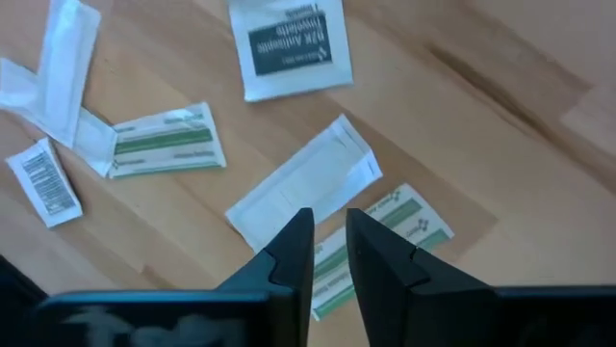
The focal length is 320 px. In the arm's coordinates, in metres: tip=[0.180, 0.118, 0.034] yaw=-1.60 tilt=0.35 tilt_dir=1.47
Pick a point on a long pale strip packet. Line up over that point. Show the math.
Long pale strip packet: pixel (303, 188)
Spot straight below the gripper: (360, 181)
Gap right in the image: about -0.029 m
Gap up in the image: about -0.007 m
Image right, in the arm's axes = (cos(yaw), sin(yaw)) = (cos(-1.60), sin(-1.60)) = (-0.029, -1.000)
Image up, in the arm's axes = (-sin(yaw), cos(yaw)) = (1.000, -0.029)
Move = gap right * image right + gap up * image up = -0.029 * (-0.029, -1.000) + (-0.007) * (1.000, -0.029) = (-0.006, 0.029) m
Goal = tip + move = (0.180, 0.118) + (-0.006, 0.029) = (0.174, 0.147) m
Distance to move = sqrt((-0.006)^2 + 0.029^2) = 0.030 m
Lined up before moving (within 0.02 m)? 0.030 >= 0.02, so no
